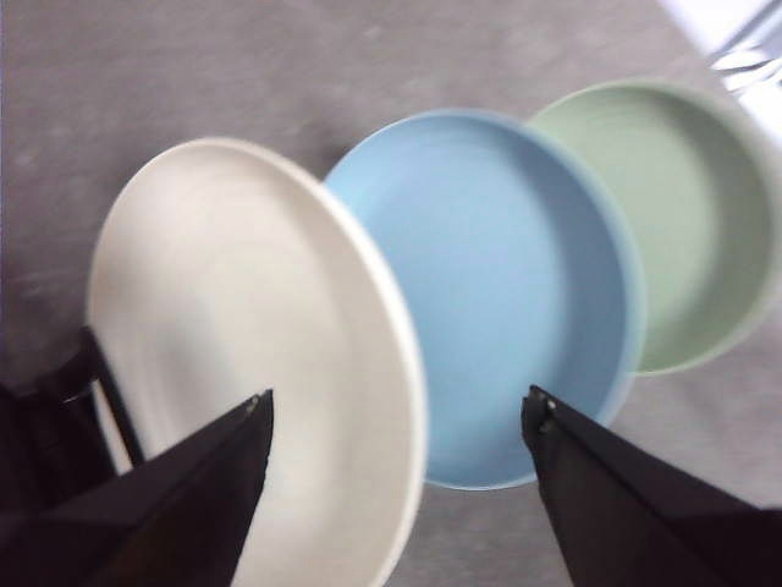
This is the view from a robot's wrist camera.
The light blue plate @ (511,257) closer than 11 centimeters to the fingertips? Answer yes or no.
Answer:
no
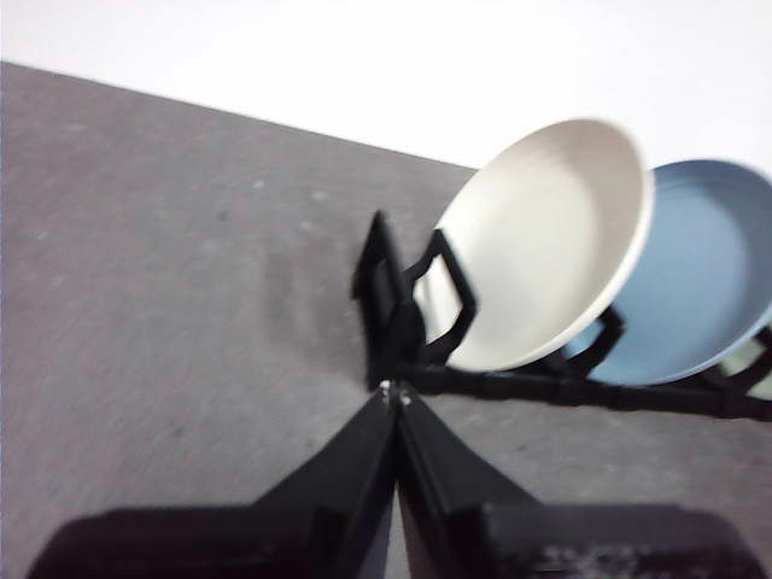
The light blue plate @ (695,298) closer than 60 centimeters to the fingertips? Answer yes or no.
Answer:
yes
